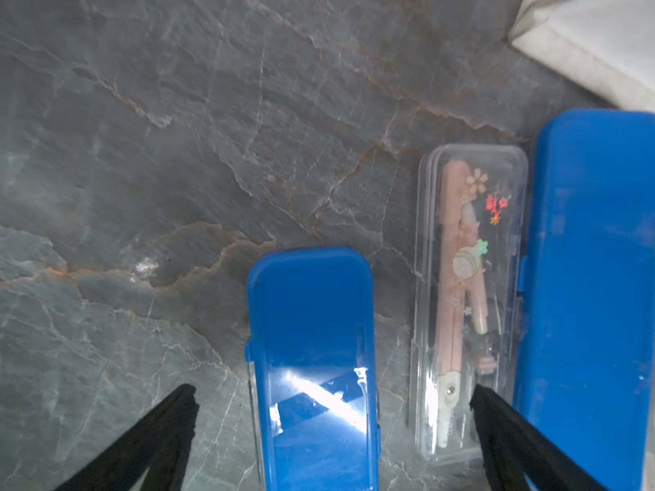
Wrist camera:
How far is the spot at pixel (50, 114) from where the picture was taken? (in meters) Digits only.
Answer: 0.099
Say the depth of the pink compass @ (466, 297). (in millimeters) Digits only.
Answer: 123
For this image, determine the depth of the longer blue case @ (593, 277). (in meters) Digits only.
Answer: 0.116
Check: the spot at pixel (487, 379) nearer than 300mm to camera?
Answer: yes
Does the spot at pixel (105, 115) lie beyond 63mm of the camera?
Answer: yes
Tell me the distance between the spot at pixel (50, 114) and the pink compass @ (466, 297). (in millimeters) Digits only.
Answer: 175
